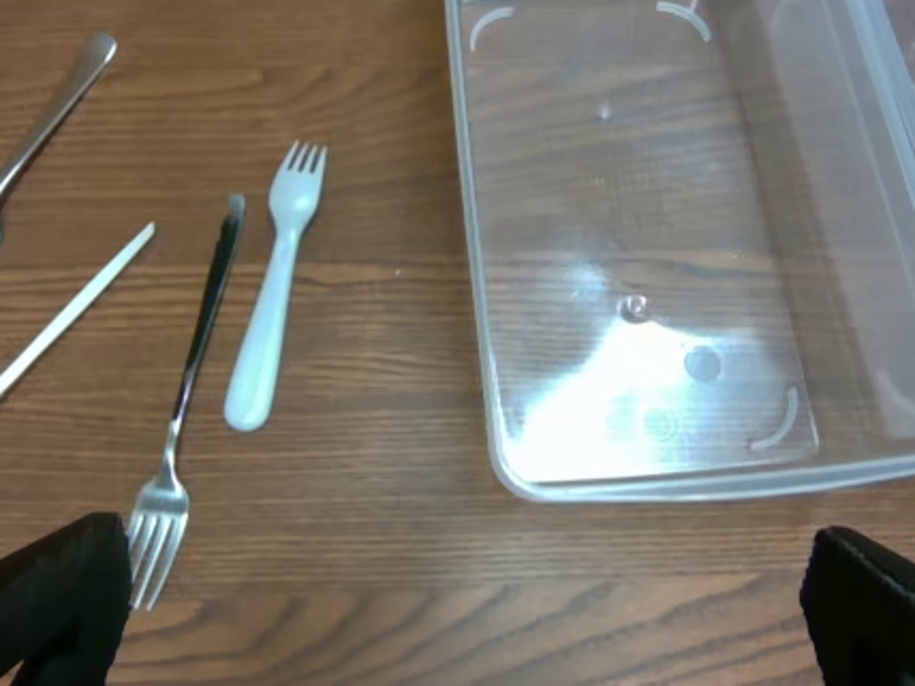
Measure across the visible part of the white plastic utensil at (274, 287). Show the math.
Physical size ≈ 15.6 cm
Endpoints: (244, 431), (305, 145)
Size in pixels = √((305 − 244)² + (431 − 145)²) = 292 px
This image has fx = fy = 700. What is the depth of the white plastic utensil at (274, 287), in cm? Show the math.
Distance = focal length × physical size / size in pixels = 700 × 15.6 / 292 = 37.4 cm
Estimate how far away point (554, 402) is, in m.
0.341
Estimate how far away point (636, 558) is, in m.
0.318
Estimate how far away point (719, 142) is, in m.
0.395
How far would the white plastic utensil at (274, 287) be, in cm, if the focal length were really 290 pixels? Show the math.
Distance = focal length × physical size / size in pixels = 290 × 15.6 / 292 = 15.5 cm
